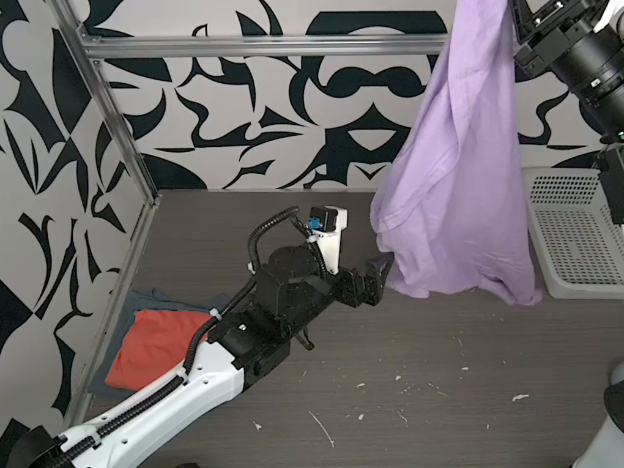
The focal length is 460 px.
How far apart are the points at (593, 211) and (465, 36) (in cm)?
89.5
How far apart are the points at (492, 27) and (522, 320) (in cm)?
66.0
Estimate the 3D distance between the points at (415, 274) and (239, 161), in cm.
70.2
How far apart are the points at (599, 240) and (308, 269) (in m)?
0.878
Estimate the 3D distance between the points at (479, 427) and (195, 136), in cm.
91.3
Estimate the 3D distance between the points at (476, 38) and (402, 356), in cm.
64.3
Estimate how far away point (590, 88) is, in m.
0.423
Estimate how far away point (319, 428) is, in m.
0.851
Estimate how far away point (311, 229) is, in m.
0.615
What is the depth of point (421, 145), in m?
0.529
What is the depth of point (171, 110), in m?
1.089
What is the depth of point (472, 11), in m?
0.444
